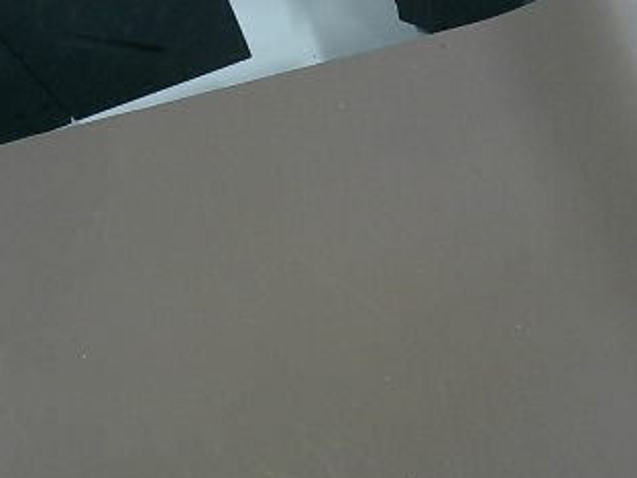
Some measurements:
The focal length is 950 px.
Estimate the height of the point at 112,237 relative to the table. 0.0 centimeters
